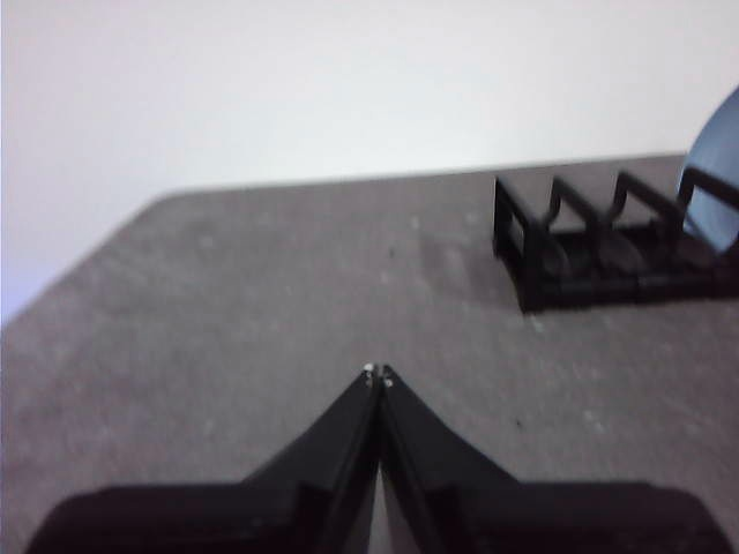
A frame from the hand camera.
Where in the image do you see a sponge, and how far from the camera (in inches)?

Not in the image.

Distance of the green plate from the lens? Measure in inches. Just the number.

Not found.

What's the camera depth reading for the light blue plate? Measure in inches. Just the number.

18.9

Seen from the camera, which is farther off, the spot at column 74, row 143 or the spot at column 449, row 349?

spot at column 74, row 143

